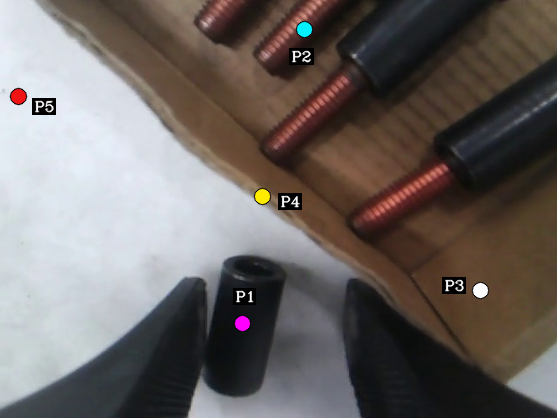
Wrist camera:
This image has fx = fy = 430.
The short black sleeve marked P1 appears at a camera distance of 11 centimeters.
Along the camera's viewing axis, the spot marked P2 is 11 centimeters out.
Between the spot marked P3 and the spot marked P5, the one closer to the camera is the spot marked P3.
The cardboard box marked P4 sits 9 centimeters from the camera.
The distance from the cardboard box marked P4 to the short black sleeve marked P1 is 4 centimeters.
